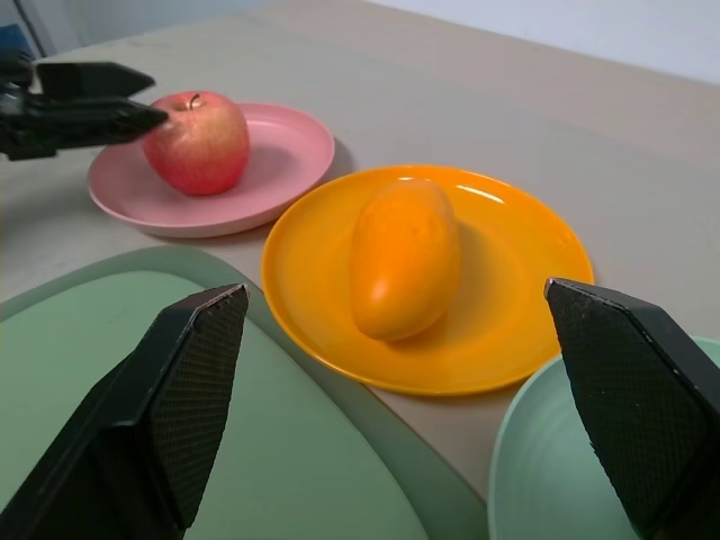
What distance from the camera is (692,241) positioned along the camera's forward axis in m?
0.299

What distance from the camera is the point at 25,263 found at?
0.305m

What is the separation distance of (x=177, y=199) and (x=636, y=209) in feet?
1.144

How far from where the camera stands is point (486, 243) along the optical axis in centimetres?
29.4

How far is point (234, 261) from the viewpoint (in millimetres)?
295

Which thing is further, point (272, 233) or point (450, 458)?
point (272, 233)

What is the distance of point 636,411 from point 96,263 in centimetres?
31.7

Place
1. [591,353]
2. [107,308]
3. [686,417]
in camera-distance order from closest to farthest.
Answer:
[686,417] < [591,353] < [107,308]

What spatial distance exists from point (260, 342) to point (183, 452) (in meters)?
0.177

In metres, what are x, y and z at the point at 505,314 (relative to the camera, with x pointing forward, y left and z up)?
(0.250, -0.086, -0.025)

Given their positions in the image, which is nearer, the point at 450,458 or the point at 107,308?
the point at 450,458

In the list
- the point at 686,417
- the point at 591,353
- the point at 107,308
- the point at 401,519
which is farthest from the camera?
the point at 107,308

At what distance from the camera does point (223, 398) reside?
0.280ft

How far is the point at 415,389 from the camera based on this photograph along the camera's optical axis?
0.207m

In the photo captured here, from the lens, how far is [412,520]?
178mm

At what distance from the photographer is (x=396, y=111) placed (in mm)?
461

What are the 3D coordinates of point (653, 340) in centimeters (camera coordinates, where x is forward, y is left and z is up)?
(6.8, -4.6, -1.1)

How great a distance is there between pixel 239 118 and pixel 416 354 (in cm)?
22.1

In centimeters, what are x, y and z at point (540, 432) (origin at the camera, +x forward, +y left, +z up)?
(19.5, -8.2, -7.2)

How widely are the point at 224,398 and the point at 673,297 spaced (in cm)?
27.9

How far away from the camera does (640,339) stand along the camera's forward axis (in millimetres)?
69

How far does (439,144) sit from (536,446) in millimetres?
289

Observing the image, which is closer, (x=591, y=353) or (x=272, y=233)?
(x=591, y=353)
